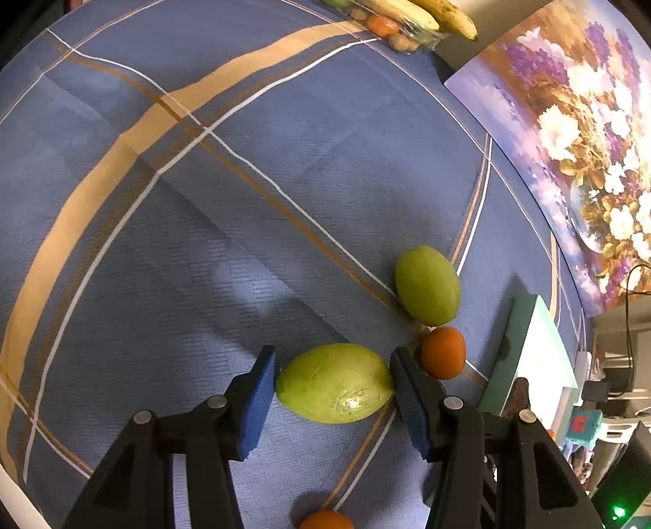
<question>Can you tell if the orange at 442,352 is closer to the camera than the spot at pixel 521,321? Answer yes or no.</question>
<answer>Yes</answer>
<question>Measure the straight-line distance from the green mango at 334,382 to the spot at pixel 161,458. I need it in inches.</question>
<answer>2.9 in</answer>
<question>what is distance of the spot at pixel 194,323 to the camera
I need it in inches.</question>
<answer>4.6 in</answer>
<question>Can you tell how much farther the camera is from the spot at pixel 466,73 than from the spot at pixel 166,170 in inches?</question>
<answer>4.4 in</answer>
